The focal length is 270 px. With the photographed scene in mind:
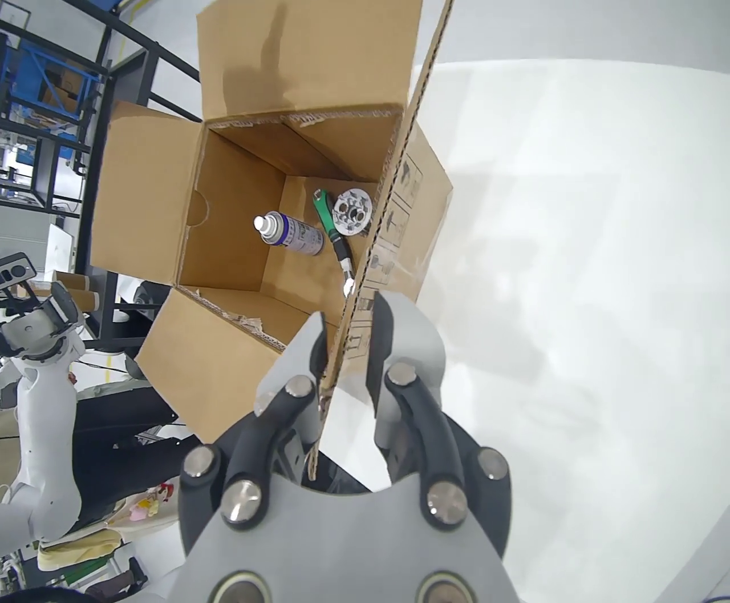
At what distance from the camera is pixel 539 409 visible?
293 mm

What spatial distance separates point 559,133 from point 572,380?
0.872ft

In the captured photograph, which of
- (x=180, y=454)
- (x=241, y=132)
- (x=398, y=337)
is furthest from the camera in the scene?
(x=180, y=454)

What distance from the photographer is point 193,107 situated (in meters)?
1.700

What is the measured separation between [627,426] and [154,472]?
3.736 ft

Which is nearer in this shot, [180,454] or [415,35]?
[415,35]

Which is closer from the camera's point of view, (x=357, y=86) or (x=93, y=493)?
(x=357, y=86)

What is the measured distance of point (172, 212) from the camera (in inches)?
14.19

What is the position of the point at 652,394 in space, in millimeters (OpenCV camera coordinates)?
(285, 88, 241)

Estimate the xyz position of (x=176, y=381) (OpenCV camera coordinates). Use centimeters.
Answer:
(-20.8, 9.2, 31.9)

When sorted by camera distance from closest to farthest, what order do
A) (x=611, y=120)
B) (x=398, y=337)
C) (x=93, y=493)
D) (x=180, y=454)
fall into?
(x=398, y=337)
(x=611, y=120)
(x=93, y=493)
(x=180, y=454)

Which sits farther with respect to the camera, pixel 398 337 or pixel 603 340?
pixel 603 340

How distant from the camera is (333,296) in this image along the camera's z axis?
42.2 cm

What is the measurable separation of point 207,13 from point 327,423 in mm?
576

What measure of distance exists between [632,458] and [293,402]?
358mm

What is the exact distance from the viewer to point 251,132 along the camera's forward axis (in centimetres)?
33.5

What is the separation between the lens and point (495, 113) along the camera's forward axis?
12.40 inches

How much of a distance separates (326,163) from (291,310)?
22.4 centimetres

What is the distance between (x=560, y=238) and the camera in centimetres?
28.3

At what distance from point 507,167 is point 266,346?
33.7cm

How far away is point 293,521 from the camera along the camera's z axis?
0.055 metres

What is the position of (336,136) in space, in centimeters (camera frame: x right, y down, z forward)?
(-2.0, -17.9, 29.2)

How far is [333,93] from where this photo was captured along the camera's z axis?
243mm
